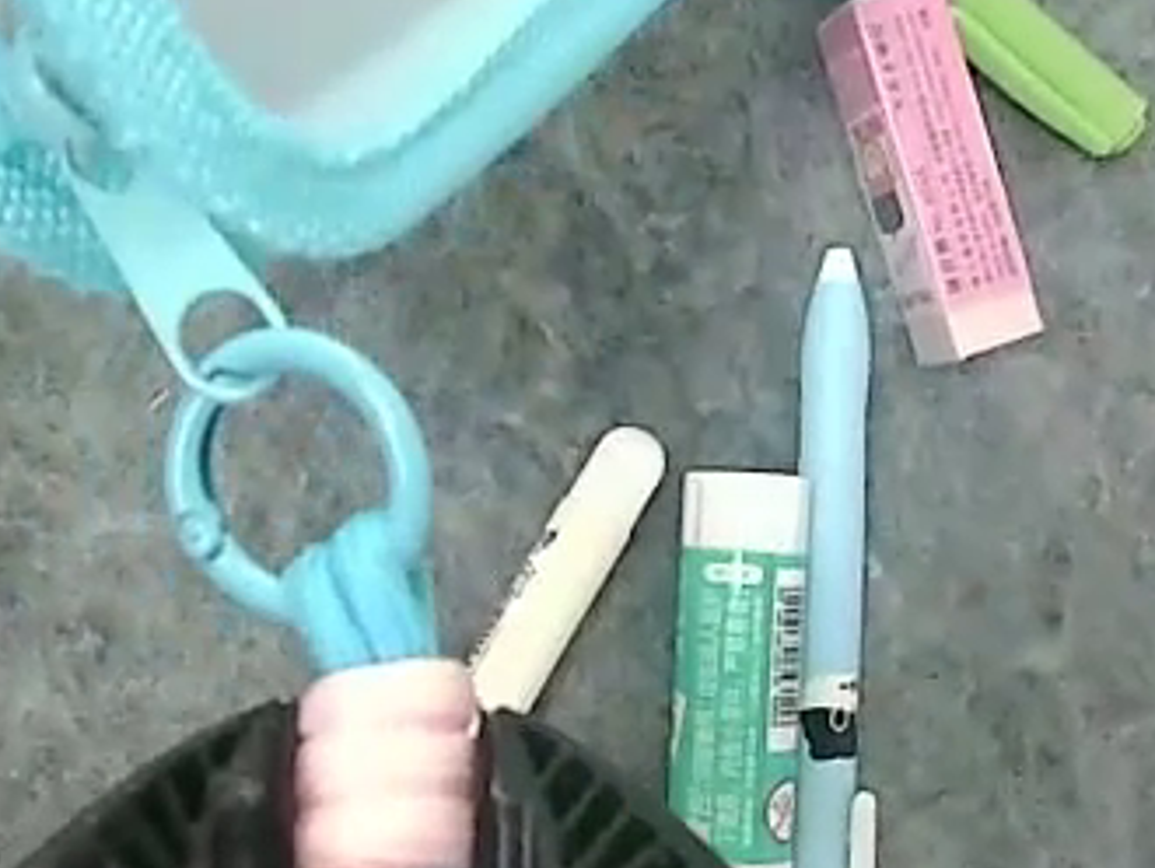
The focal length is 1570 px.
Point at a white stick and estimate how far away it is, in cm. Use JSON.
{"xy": [568, 568], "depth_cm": 25.0}
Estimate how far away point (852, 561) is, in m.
0.256
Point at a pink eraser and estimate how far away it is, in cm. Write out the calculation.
Position in the image: (894, 57)
Endpoints: (866, 190), (990, 152)
Size in pixels = √((990 − 866)² + (190 − 152)²) = 130 px
Real size ≈ 2.0 cm
Distance = focal length × real size ÷ size in pixels = 1570 × 2.0 ÷ 130 = 24.2 cm
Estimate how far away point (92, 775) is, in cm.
24.0
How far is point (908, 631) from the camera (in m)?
0.267
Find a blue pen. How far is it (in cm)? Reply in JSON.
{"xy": [838, 355], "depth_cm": 26.1}
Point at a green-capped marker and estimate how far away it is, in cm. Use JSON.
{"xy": [1041, 68], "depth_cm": 26.7}
